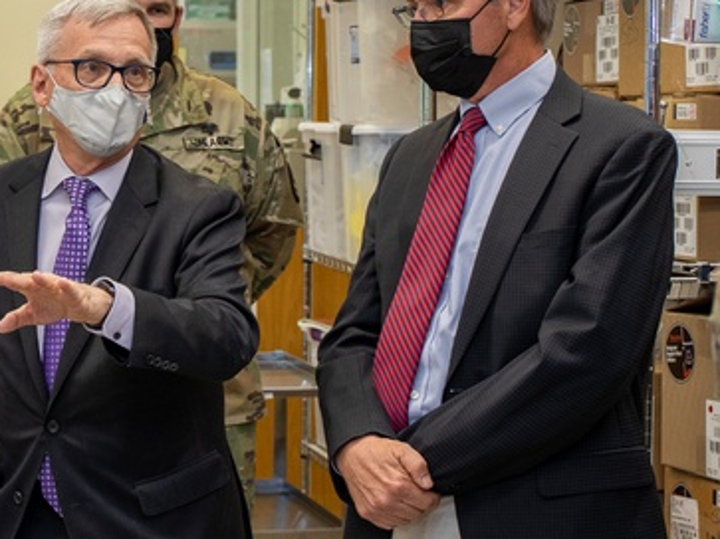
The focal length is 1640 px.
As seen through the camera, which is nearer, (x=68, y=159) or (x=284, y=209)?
(x=68, y=159)

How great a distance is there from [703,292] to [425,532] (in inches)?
33.0

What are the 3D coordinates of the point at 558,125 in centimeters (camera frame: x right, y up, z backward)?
(27, 19, -223)

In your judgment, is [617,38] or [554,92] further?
[617,38]

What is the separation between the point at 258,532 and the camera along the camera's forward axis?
361cm

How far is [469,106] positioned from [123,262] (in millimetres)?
546

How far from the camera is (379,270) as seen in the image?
242 centimetres

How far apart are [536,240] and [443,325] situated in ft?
0.61

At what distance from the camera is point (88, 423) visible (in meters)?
2.16

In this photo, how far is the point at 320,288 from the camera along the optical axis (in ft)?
16.6

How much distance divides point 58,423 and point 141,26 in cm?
55

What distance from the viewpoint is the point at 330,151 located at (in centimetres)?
362

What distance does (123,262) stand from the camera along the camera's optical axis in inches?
86.5

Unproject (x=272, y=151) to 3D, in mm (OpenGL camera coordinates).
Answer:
(-179, 242, -3351)

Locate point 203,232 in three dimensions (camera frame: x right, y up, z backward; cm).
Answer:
(-22, 5, -224)

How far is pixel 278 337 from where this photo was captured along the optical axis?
5.83 m

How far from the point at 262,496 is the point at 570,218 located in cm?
192

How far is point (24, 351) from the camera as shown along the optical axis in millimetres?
2181

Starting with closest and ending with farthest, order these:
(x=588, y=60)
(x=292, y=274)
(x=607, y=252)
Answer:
1. (x=607, y=252)
2. (x=588, y=60)
3. (x=292, y=274)

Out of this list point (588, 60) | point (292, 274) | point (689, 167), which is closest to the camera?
point (689, 167)

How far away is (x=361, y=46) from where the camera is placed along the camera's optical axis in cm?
354

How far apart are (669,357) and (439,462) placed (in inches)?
30.1

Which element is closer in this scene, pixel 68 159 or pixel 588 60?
pixel 68 159
